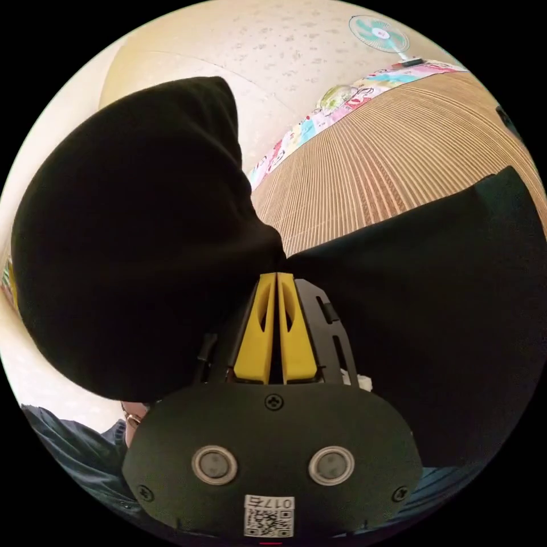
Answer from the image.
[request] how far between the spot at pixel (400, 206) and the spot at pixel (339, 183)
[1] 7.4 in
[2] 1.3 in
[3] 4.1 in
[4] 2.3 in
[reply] 1
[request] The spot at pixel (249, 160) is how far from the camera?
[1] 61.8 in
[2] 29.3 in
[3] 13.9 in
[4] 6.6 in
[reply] 1
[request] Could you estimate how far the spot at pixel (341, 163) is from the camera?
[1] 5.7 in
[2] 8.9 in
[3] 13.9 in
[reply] 3
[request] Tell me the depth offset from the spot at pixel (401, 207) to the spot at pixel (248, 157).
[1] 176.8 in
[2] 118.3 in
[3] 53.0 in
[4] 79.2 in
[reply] 3
